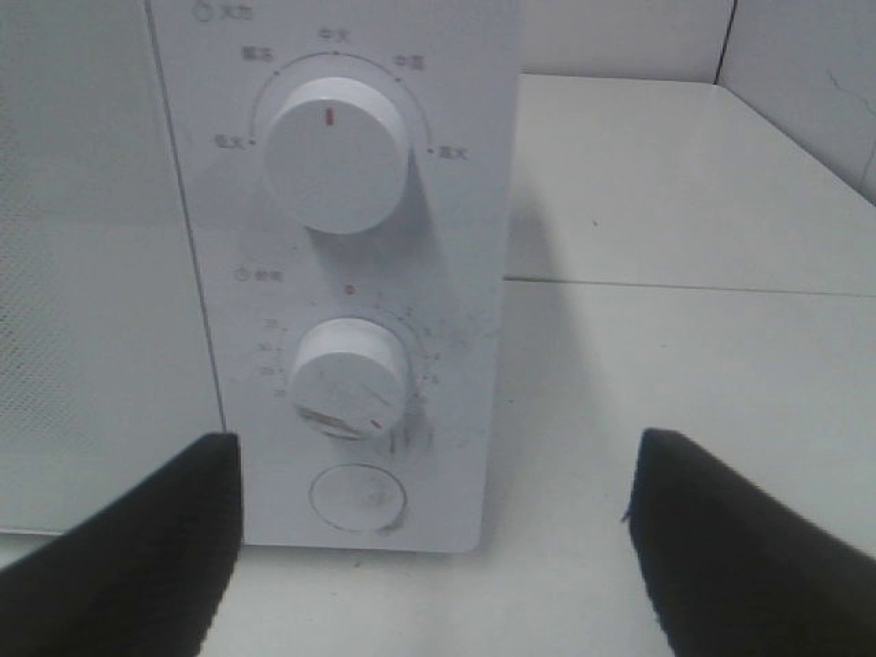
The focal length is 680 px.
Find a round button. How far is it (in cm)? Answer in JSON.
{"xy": [357, 497], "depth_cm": 26.0}
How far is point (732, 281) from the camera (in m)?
0.527
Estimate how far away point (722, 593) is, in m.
0.091
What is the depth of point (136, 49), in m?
0.178
